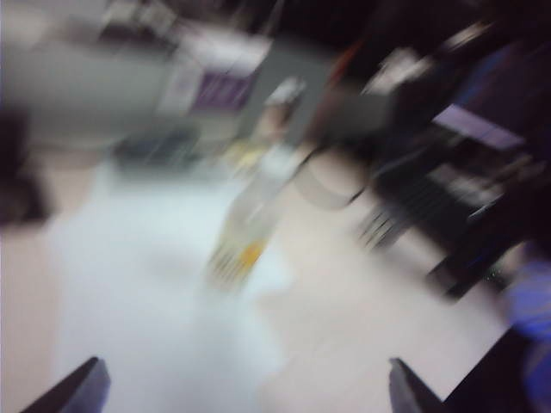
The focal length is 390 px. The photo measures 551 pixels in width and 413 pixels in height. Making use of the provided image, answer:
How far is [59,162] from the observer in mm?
605

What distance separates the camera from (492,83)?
3.432 ft

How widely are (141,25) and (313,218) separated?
60.6 centimetres

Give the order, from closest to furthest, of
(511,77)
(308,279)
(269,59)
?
(308,279)
(269,59)
(511,77)

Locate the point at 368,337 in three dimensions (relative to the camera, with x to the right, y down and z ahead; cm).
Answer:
(13.0, 19.7, 59.3)

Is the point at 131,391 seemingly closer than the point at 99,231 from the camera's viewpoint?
Yes

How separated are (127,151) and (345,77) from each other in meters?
0.658

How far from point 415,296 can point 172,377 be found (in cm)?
46.5

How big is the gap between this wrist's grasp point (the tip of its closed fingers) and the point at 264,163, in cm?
35.5

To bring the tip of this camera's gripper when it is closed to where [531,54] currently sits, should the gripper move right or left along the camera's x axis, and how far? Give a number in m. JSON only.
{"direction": "right", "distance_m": 0.167}

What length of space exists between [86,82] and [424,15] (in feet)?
2.957

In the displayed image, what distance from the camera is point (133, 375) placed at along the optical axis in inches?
16.34

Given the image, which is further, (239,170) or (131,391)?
(239,170)

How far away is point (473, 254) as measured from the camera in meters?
0.729

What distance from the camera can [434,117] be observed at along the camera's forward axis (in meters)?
1.151

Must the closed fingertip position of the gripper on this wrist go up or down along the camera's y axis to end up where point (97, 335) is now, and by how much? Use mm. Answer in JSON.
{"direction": "down", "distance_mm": 102}

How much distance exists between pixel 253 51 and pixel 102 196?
0.944 metres

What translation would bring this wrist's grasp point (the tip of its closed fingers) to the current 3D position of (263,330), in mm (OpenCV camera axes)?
(-17, 128, 430)

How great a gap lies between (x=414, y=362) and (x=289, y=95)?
78.3cm

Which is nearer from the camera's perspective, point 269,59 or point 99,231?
point 99,231

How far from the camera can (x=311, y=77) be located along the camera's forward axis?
2.522ft

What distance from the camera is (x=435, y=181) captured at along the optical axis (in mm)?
1042

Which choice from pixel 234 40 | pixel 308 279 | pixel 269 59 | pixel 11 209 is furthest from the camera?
pixel 234 40

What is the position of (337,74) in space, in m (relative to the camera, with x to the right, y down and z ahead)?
(0.131, -0.318, 0.935)

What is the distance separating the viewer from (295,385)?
483mm

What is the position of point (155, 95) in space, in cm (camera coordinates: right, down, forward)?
(-21.0, -18.4, 64.7)

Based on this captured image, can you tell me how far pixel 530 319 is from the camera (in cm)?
78.6
